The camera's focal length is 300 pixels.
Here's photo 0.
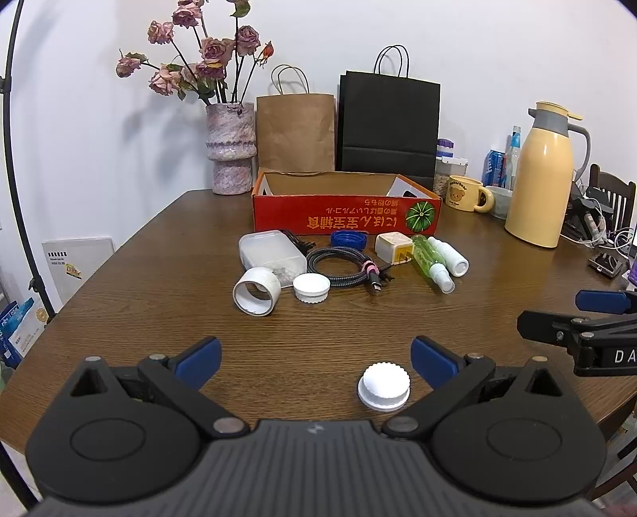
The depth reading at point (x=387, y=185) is 27.6 in.
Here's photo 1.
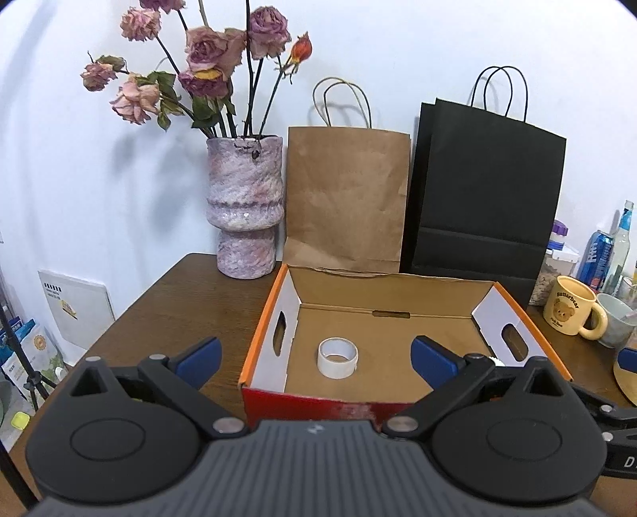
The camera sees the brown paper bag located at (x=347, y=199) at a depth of 18.8 in.
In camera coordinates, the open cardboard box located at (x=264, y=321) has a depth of 11.5 in.
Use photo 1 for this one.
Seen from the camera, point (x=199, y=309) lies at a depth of 16.6 in.
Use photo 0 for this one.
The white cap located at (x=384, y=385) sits 8.1 in from the camera.
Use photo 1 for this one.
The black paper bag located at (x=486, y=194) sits 15.8 in from the camera.
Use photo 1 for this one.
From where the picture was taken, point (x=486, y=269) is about 17.6 in away.
